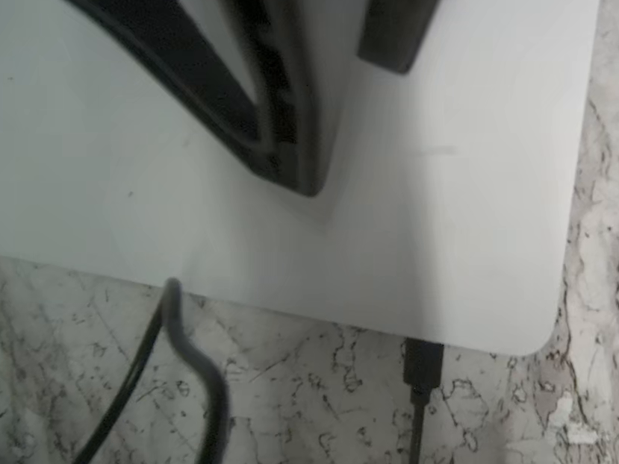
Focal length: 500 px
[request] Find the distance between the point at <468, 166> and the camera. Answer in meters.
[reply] 0.113 m
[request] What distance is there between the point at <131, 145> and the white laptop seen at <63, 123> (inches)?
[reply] 0.8 in
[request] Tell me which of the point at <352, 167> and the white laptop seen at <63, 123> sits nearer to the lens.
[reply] The point at <352, 167>
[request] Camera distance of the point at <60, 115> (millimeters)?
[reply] 164 mm
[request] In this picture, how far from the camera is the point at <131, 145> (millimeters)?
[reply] 155 mm
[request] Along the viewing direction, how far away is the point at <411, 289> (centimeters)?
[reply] 12.3 cm
